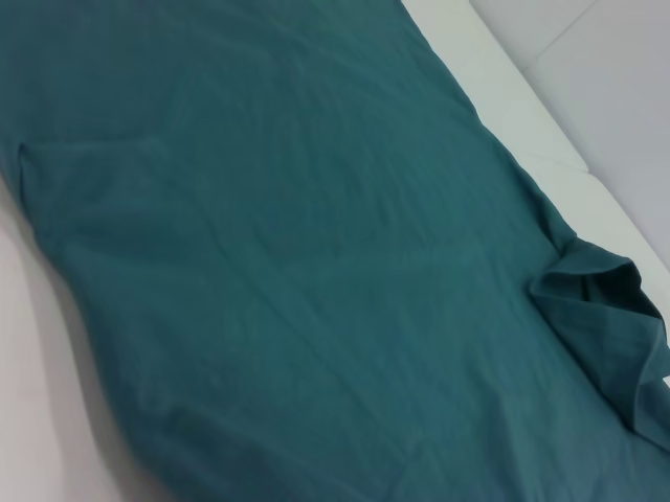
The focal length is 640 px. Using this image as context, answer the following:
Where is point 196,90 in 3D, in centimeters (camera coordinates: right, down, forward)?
(-7.5, -9.4, 36.3)

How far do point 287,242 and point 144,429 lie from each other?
5.41 inches

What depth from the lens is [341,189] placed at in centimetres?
39.8

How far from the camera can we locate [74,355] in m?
0.224

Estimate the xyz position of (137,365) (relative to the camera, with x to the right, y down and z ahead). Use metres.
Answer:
(-0.068, 0.039, 0.228)

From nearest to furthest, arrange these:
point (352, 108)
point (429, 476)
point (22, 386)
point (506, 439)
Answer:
point (22, 386)
point (429, 476)
point (506, 439)
point (352, 108)

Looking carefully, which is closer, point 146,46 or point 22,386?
point 22,386

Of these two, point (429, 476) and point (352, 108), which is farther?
point (352, 108)

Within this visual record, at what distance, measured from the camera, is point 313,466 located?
0.250 meters

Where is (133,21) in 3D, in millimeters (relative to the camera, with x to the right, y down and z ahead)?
(-110, -133, 364)

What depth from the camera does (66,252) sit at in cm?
24.2

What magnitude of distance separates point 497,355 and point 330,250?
130 mm

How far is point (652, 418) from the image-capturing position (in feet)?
1.555

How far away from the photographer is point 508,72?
0.912 m

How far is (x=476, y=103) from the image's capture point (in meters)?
0.723

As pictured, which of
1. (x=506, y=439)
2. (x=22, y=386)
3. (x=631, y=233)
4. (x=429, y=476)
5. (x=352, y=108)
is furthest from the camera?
(x=631, y=233)

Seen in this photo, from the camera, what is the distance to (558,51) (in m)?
0.933

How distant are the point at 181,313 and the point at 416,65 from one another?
0.460 meters

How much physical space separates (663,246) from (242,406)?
752 mm

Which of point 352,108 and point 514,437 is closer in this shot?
point 514,437

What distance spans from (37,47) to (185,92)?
3.13 inches

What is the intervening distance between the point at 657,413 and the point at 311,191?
319 mm

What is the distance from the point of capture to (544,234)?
57.6 centimetres
